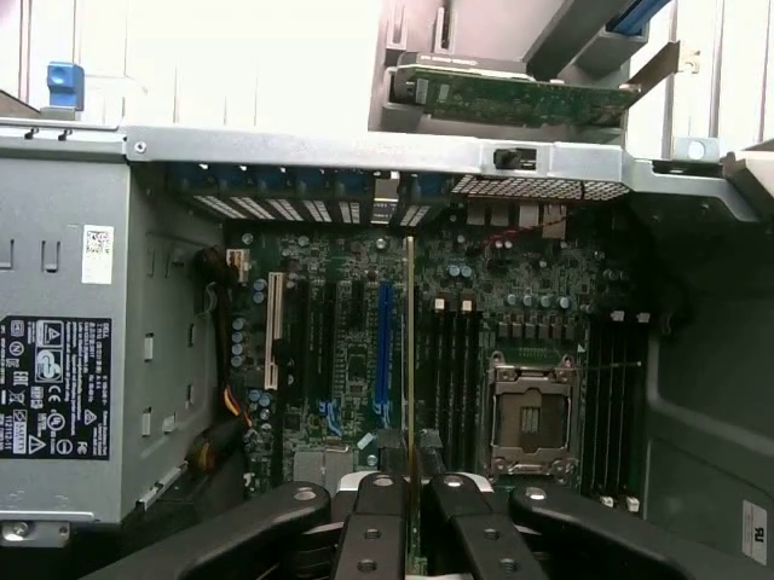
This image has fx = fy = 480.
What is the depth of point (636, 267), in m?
0.376
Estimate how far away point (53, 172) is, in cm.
21.1
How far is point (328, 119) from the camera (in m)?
0.378
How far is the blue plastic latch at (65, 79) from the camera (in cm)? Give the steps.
Real size ≈ 1.9 cm
Edges: (65, 63), (65, 106)
Size in the image = 106 − 63 = 43 px
Distance = focal length × real size / size in the image = 480 × 1.9 / 43 = 21.2 cm
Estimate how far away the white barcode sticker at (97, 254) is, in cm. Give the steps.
Real size ≈ 2.6 cm
Edges: (96, 282), (99, 226)
Size in the image = √((99 − 96)² + (282 − 226)²) = 56 px
Distance = focal length × real size / size in the image = 480 × 2.6 / 56 = 22.3 cm
